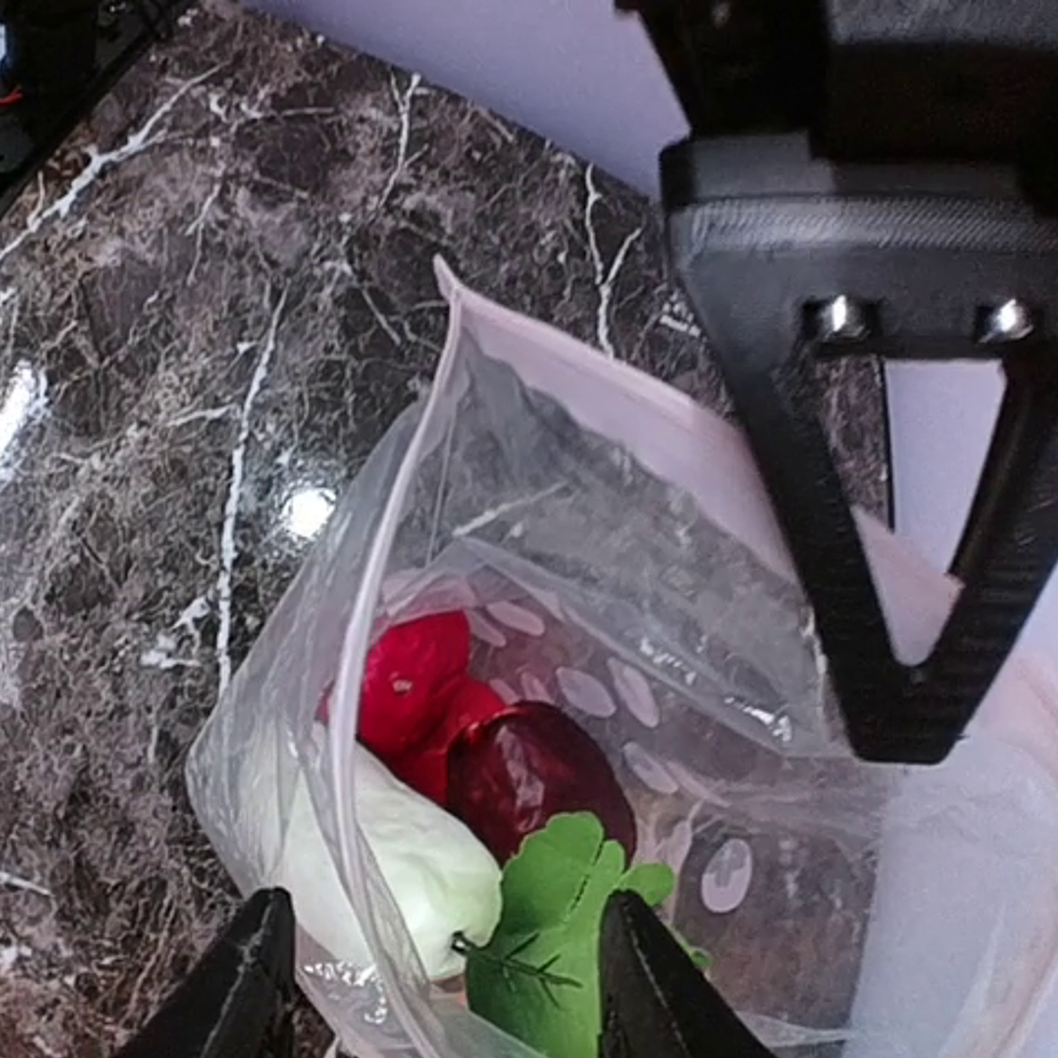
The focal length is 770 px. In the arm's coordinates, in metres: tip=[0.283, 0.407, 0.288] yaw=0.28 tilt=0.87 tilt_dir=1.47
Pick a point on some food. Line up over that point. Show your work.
Food: pixel (522, 772)
Going straight down, the gripper lands at: (216, 832)
Gap right in the image: about 0.092 m
Gap up in the image: about 0.028 m
Image right, in the arm's axes = (cos(yaw), sin(yaw)) = (cos(0.28), sin(0.28)) = (0.961, 0.276)
Image up, in the arm's axes = (-sin(yaw), cos(yaw)) = (-0.276, 0.961)
Move = gap right * image right + gap up * image up = 0.092 * (0.961, 0.276) + 0.028 * (-0.276, 0.961) = (0.081, 0.052) m
New position = tip + move = (0.283, 0.407) + (0.081, 0.052) = (0.364, 0.459) m
Length of the move = sqrt(0.081^2 + 0.052^2) = 0.096 m
Lined up before moving (within 0.02 m)? 0.096 >= 0.02, so no
